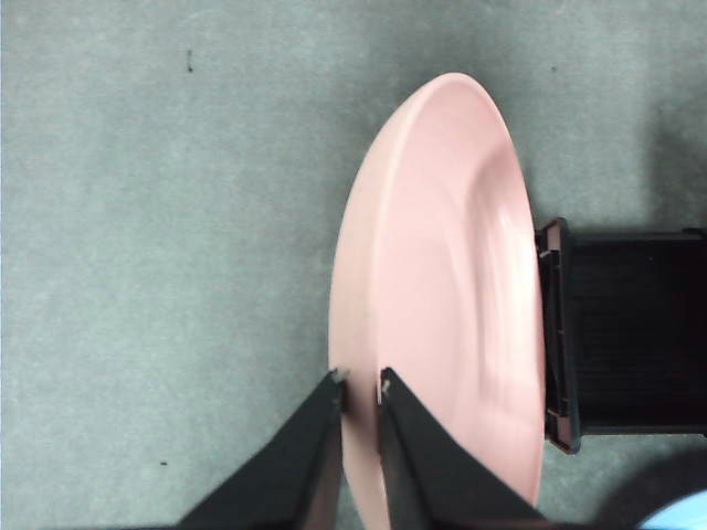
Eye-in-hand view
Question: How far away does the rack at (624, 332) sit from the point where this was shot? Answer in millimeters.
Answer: Around 295mm.

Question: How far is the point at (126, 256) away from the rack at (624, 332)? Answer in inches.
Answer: Around 12.0in.

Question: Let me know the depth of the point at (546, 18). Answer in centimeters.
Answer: Around 32.8cm.

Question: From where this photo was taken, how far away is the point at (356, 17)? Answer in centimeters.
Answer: Around 33.2cm.

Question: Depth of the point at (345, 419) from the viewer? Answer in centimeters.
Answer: Around 11.5cm.

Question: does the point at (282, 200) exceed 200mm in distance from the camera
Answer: Yes.

